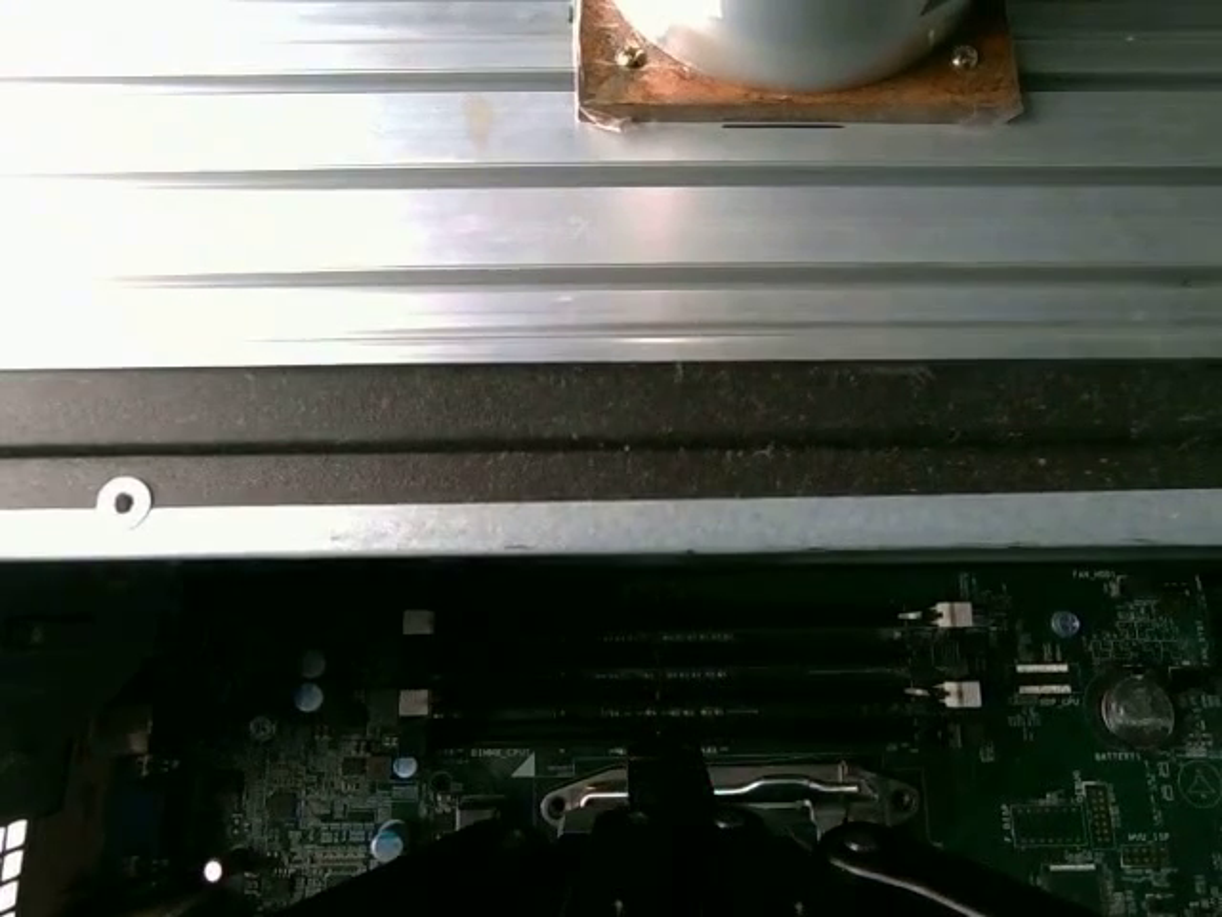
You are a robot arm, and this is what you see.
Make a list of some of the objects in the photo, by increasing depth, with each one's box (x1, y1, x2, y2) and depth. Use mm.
metal washer: [95, 476, 153, 529], 72 mm
green computer motherboard: [218, 565, 1222, 917], 209 mm
black RAM slot: [435, 671, 911, 711], 210 mm
black RAM slot: [430, 630, 911, 674], 213 mm
black RAM slot: [439, 596, 932, 638], 214 mm

